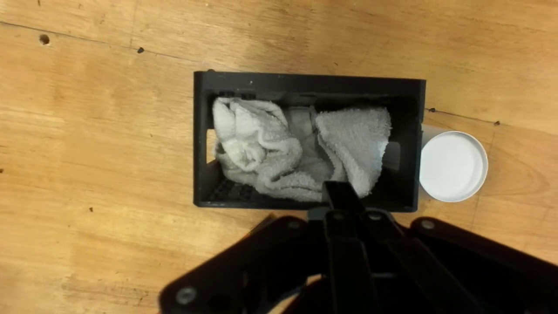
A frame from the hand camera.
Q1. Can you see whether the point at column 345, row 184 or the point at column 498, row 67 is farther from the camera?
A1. point at column 498, row 67

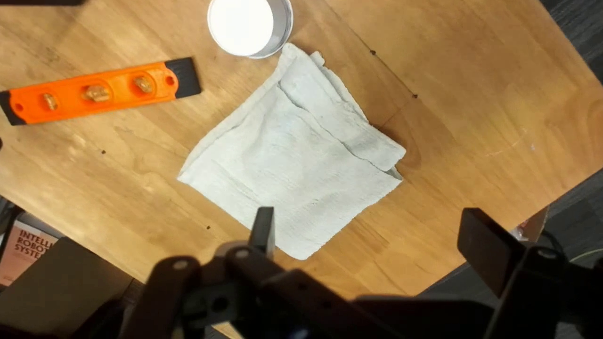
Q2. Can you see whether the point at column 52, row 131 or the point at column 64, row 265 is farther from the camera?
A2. point at column 64, row 265

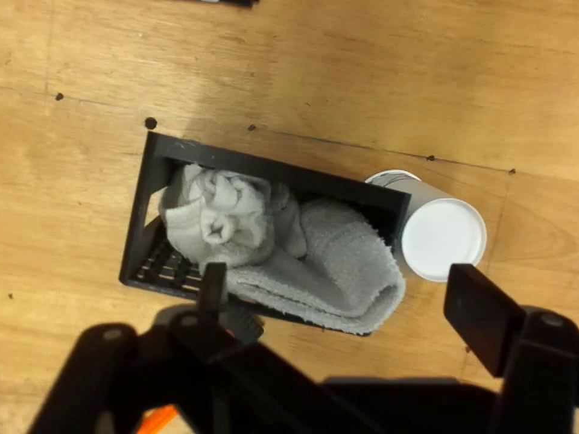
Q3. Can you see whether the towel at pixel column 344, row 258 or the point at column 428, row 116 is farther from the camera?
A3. point at column 428, row 116

